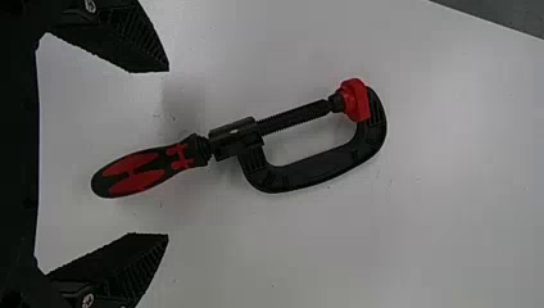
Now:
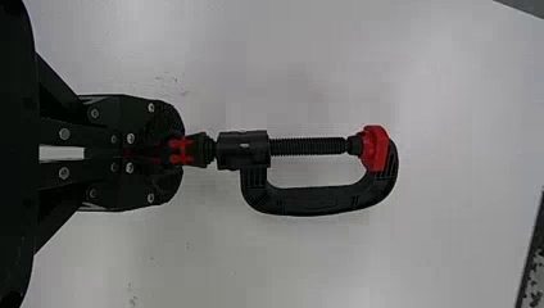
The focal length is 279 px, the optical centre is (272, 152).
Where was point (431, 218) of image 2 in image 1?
[457, 277]
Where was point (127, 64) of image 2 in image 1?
[124, 101]
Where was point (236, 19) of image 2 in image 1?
[241, 55]
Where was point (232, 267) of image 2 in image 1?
out of view
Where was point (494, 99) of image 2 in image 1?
[530, 142]
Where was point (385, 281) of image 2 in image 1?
out of view
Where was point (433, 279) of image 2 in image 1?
out of view
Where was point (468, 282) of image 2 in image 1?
out of view
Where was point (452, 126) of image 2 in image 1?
[480, 172]
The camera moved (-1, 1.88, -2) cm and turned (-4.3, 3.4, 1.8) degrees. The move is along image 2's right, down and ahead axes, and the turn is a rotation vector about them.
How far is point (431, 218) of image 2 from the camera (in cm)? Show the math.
Match in image 1: (457, 277)
Lens distortion: small
With the camera's turn undone = (457, 277) rotated by (4.3, -3.4, -1.8) degrees = (432, 244)
Disparity in y = 244 - 218 = 26 px
Pixels from centre = 244 - 152 = 92 px
Depth = (focal length × move down - pixels from centre × move ahead) / disparity = (279 × 1.88 - 92 × (-2)) / 26 = (524.52 - (-184)) / 26 = 708.52 / 26 = 27.3 cm
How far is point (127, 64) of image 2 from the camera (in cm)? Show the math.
Match in image 1: (124, 101)
Lens distortion: small
With the camera's turn undone = (124, 101) rotated by (4.3, -3.4, -1.8) degrees = (97, 82)
Disparity in x = 97 - 127 = -30 px
Pixels from centre = 97 - 272 = -175 px
Depth = (focal length × move right - pixels from centre × move ahead) / disparity = (279 × (-1) - (-175) × (-2)) / (-30) = (-279 - 350) / (-30) = -629 / (-30) = 21.0 cm
